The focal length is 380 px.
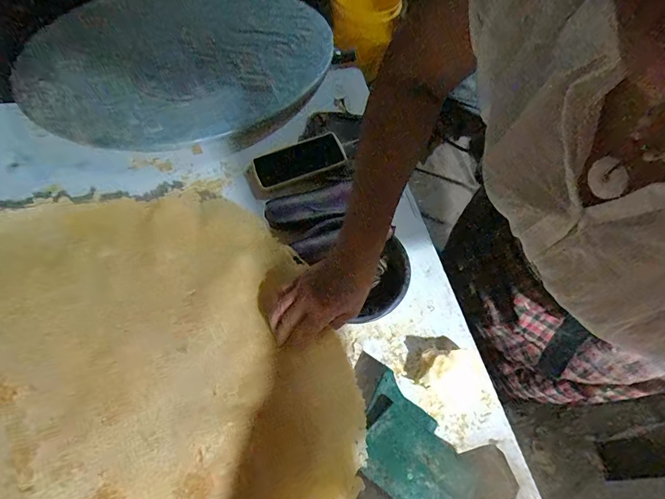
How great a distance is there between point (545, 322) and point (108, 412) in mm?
602

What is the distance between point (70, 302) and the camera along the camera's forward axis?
0.529 meters

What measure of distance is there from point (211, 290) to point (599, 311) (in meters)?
0.454

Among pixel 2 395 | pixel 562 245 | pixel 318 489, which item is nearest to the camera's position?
pixel 562 245

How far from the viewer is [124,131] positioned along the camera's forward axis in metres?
0.783

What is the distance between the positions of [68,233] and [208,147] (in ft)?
0.906

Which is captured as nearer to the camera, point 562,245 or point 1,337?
point 562,245

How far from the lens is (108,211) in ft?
1.932

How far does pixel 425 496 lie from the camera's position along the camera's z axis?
439 millimetres

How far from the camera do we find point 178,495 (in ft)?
1.380

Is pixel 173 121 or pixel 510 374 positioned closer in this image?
pixel 510 374

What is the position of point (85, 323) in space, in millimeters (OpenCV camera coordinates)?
(-332, 100, 513)

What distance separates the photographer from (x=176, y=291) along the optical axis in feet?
1.786

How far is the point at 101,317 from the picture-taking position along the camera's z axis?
0.521 m

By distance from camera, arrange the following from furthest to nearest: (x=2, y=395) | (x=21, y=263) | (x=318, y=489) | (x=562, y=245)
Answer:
(x=21, y=263) > (x=2, y=395) > (x=318, y=489) > (x=562, y=245)

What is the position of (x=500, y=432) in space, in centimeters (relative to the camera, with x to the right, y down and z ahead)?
(21.8, 23.6, 49.2)

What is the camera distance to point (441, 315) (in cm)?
57.9

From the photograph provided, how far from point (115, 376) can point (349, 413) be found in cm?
29.7

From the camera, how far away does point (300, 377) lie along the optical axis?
47.8cm

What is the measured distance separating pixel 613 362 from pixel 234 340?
1.657 feet

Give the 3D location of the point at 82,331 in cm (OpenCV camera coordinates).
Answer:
(-33.2, 10.9, 50.6)

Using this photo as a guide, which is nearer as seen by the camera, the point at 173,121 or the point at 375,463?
the point at 375,463

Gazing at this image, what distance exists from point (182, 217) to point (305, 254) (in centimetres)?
22.3
